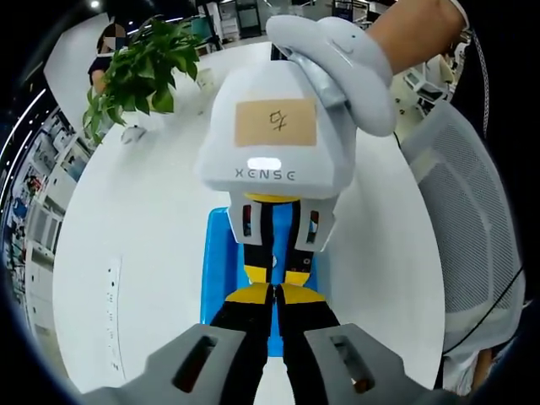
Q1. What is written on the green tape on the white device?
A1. The tape is tan, not green, and it has a dark handwritten mark on it.

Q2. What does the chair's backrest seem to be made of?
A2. It seems to be made of a light grey mesh.

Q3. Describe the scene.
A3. A wide-angle view looks over a white table in a busy indoor workspace. Black gripper fingers with yellow tips reach in from the bottom, facing a similar white gripper device held by a person, with a blue item on the table beneath them. A leafy green plant stands at the upper left and a mesh-backed chair is on the right.

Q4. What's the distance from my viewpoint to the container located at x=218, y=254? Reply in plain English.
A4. The z-distance from the camera to the container located at x=218, y=254 is 0.206 metres.

